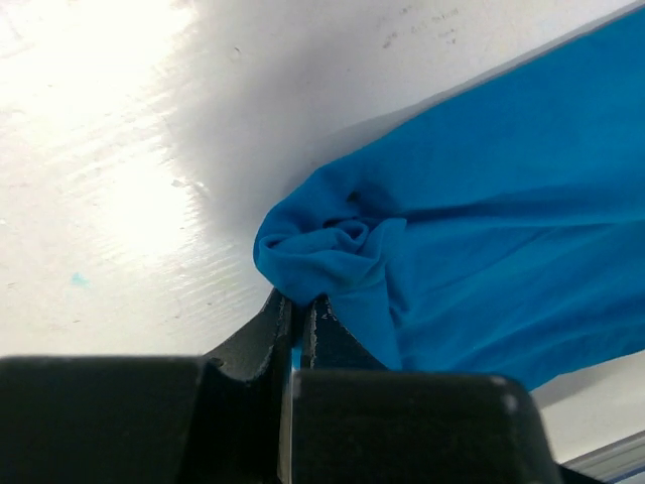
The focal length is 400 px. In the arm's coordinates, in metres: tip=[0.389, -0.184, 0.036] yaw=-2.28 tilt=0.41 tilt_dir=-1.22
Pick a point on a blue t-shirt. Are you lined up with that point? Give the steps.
Blue t-shirt: pixel (474, 202)
Spot straight below the gripper: (295, 256)
Offset right in the picture ≈ 0.074 m
Offset up in the picture ≈ 0.024 m
Picture right, in the arm's axes = (cos(yaw), sin(yaw)) = (cos(-2.28), sin(-2.28)) = (-0.651, -0.759)
Picture up, in the arm's axes = (-sin(yaw), cos(yaw)) = (0.759, -0.651)
Move = offset right × picture right + offset up × picture up = 0.074 × (-0.651, -0.759) + 0.024 × (0.759, -0.651) = (-0.030, -0.072) m
Goal = tip + move = (0.389, -0.184) + (-0.030, -0.072) = (0.359, -0.256) m
Distance to move = √((-0.030)² + (-0.072)²) = 0.078 m
Lined up (within 0.02 m)? 0.078 ≥ 0.02, so no
